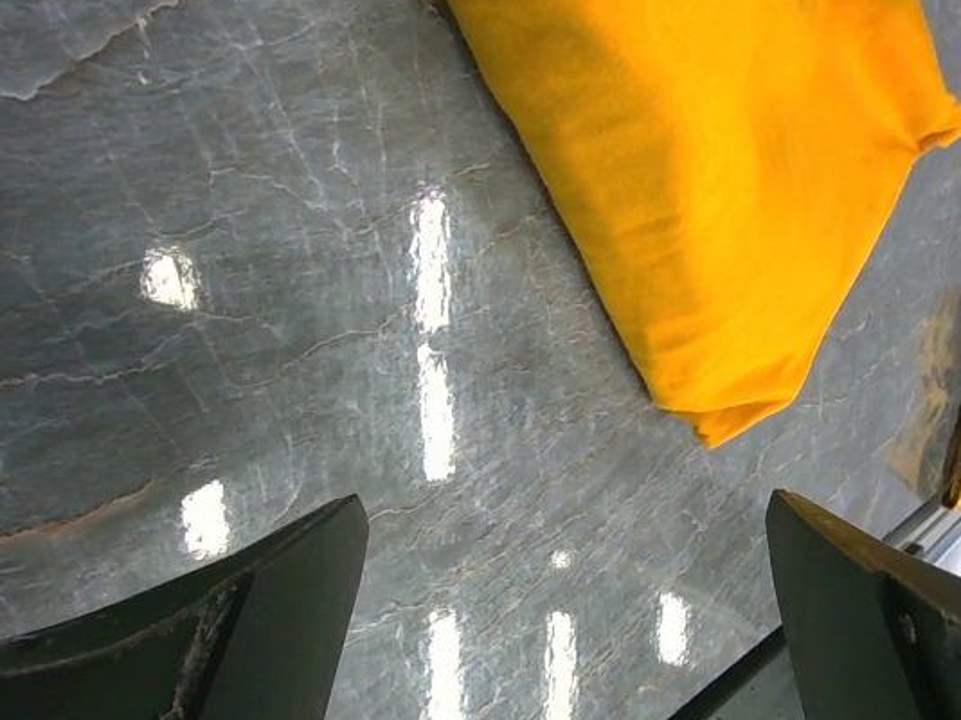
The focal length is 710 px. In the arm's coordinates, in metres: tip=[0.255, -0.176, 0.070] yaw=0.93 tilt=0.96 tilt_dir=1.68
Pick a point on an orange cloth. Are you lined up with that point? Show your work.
Orange cloth: at (724, 139)
Where the gripper would land, going straight down: (396, 446)
Offset right in the picture ≈ 0.066 m
Offset up in the picture ≈ 0.078 m
Picture right, in the arm's axes = (cos(yaw), sin(yaw)) = (cos(0.93), sin(0.93)) = (0.598, 0.802)
Picture up, in the arm's axes = (-sin(yaw), cos(yaw)) = (-0.802, 0.598)
Move = offset right · picture right + offset up · picture up = 0.066 · (0.598, 0.802) + 0.078 · (-0.802, 0.598) = (-0.023, 0.100) m
Target = tip + move = (0.255, -0.176) + (-0.023, 0.100) = (0.232, -0.076) m
Length of the move = √((-0.023)² + 0.100²) = 0.103 m
Lined up (within 0.02 m)? 0.103 ≥ 0.02, so no
